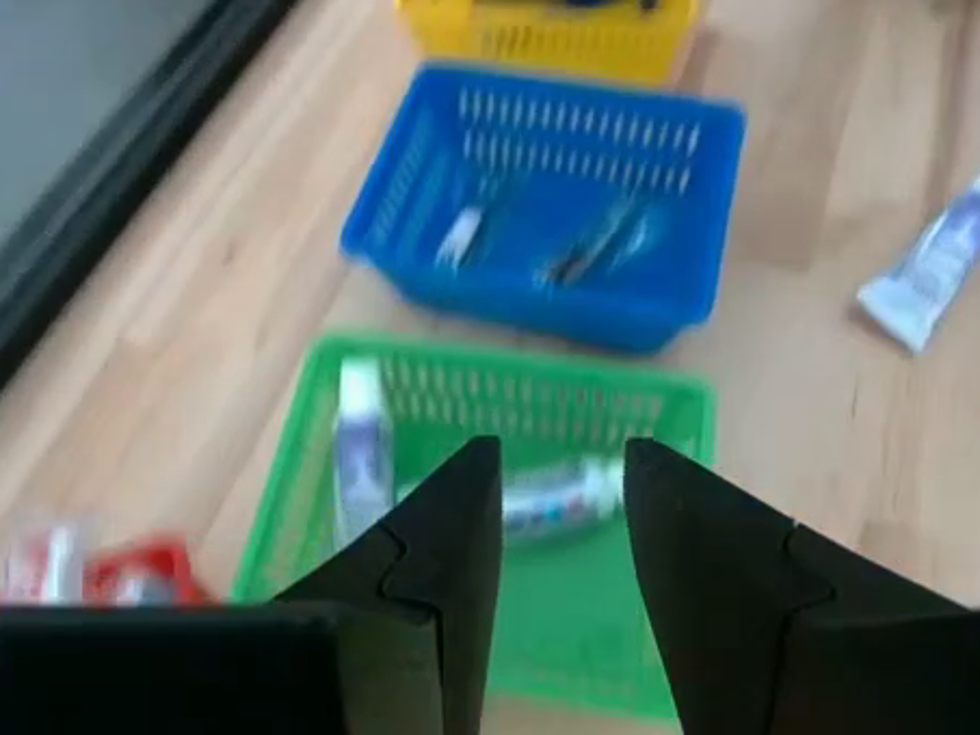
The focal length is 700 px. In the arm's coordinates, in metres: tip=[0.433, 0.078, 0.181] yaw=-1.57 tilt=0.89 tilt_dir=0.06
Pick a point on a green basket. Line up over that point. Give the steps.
Green basket: pixel (552, 597)
Spot straight below the gripper: (566, 650)
Error right in the image ≈ -0.005 m
Error up in the image ≈ 0.020 m
Image right, in the arm's axes = (cos(yaw), sin(yaw)) = (cos(-1.57), sin(-1.57)) = (0.001, -1.000)
Image up, in the arm's axes = (-sin(yaw), cos(yaw)) = (1.000, 0.001)
Move = error right × image right + error up × image up = -0.005 × (0.001, -1.000) + 0.020 × (1.000, 0.001) = (0.020, 0.005) m
Goal = tip + move = (0.433, 0.078) + (0.020, 0.005) = (0.453, 0.083) m
Length of the move = √(0.020² + 0.005²) = 0.021 m
Lined up before moving (within 0.02 m)? 0.021 ≥ 0.02, so no
